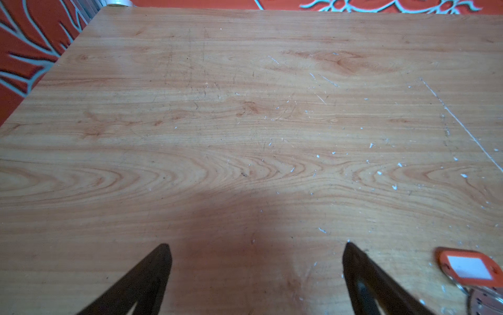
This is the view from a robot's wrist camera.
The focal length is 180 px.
lateral move to align with the orange-tagged key:
Right by 16.2 cm
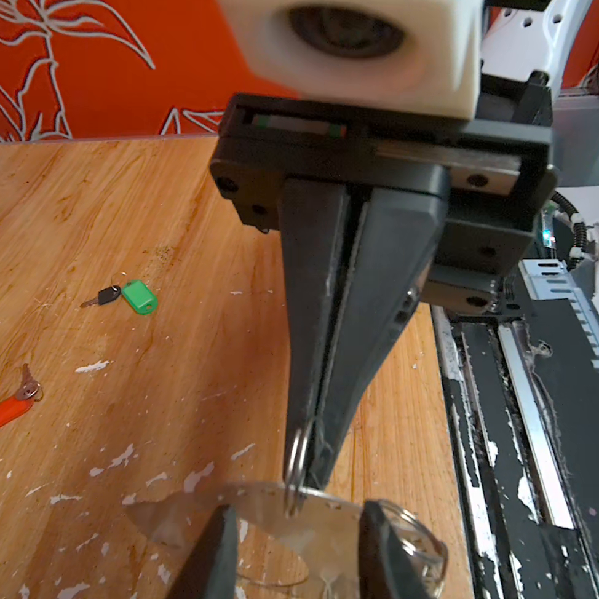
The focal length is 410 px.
lateral move to align with the orange key at (8, 410):
Left by 23.4 cm
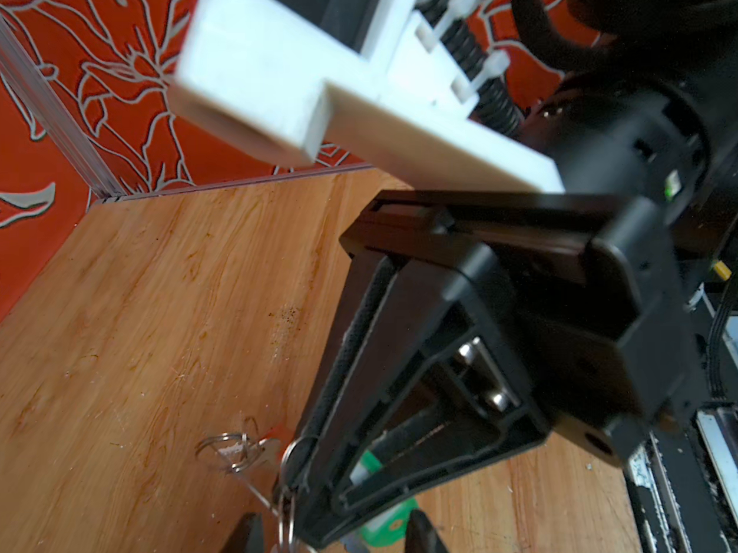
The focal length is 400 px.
lateral move to align with the green key tag:
Right by 2.0 cm
